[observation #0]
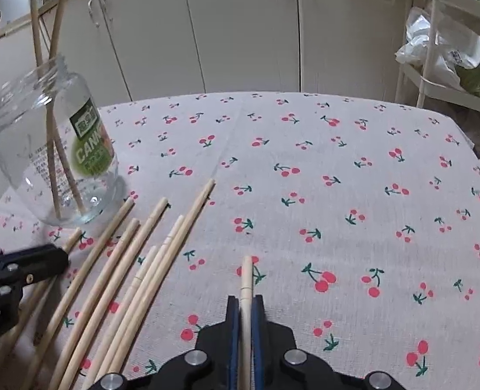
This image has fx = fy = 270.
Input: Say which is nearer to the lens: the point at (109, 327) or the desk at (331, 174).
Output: point at (109, 327)
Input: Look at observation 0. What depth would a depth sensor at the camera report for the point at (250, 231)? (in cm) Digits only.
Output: 15.8
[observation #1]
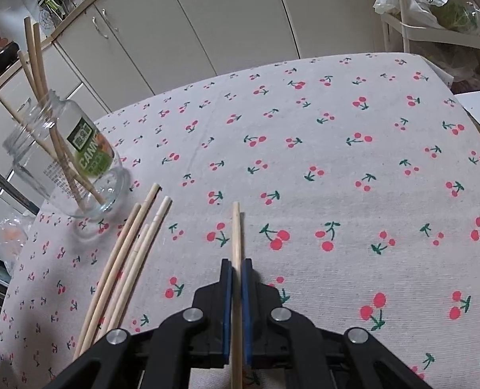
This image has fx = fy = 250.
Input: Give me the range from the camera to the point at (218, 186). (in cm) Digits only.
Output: 17.5
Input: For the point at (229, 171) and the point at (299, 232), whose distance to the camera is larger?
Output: point at (229, 171)
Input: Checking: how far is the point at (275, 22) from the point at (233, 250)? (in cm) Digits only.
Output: 92.2
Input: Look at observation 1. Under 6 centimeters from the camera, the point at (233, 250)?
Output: Nope.
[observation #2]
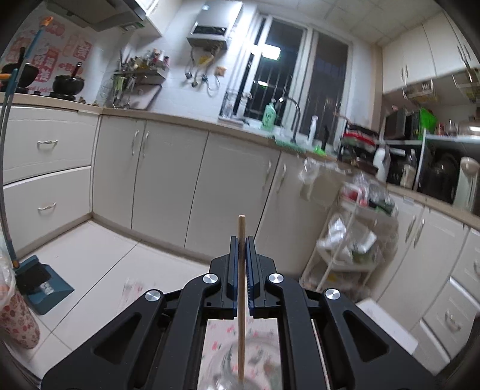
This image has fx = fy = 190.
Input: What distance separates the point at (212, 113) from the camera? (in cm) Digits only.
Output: 137.8
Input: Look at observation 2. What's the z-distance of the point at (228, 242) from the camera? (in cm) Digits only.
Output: 102.2
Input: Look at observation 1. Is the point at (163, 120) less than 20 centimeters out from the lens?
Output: Nope.
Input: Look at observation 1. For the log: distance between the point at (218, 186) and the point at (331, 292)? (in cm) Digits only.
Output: 10.5
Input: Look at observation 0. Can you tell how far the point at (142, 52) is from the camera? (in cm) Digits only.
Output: 95.2
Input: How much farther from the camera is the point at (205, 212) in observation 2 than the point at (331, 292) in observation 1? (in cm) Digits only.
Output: 87.6
